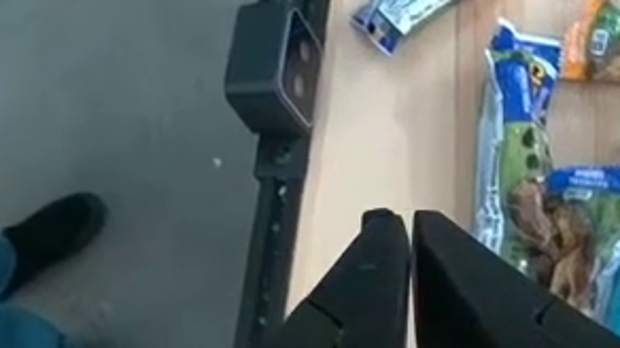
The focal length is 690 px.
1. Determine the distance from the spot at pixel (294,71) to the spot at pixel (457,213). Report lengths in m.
0.092
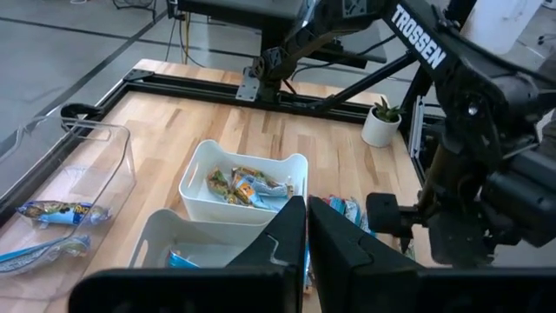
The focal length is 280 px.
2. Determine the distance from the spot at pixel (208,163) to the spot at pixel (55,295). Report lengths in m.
0.282
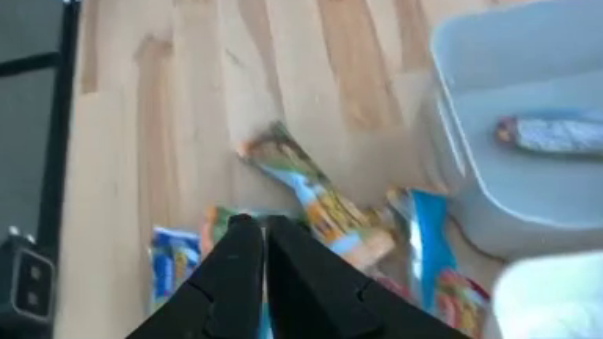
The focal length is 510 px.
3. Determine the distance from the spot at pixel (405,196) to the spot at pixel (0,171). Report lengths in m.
1.390
